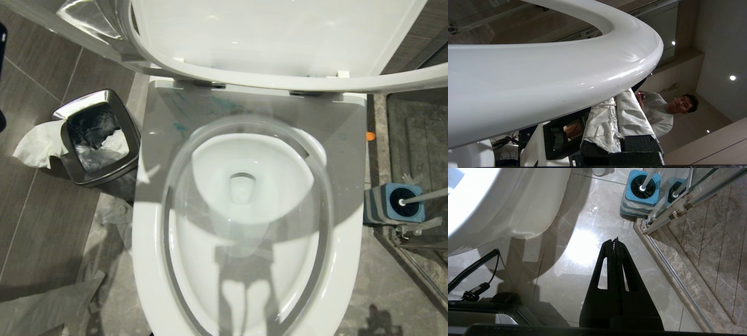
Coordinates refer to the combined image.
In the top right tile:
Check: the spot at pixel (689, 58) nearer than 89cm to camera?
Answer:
No.
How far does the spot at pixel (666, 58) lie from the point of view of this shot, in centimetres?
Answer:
Roughly 208.5cm.
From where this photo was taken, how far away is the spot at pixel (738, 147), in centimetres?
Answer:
Roughly 100.6cm.
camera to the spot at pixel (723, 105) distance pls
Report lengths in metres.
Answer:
Roughly 2.021m.
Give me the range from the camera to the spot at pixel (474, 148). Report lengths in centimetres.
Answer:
Roughly 34.9cm.
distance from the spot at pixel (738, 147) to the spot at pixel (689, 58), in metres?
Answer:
Roughly 1.255m.
